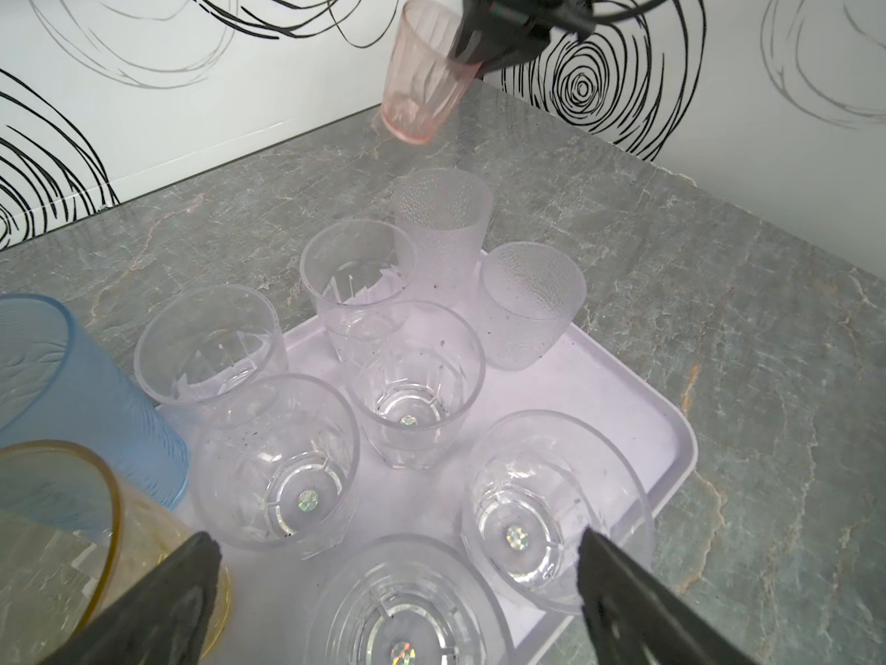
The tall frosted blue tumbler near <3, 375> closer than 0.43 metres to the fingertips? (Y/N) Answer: Y.
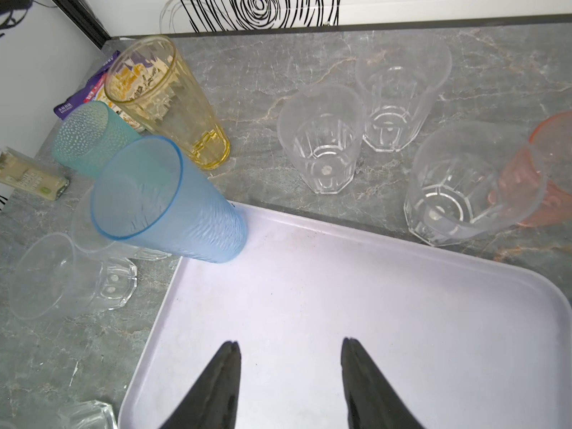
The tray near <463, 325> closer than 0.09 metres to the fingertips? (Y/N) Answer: N.
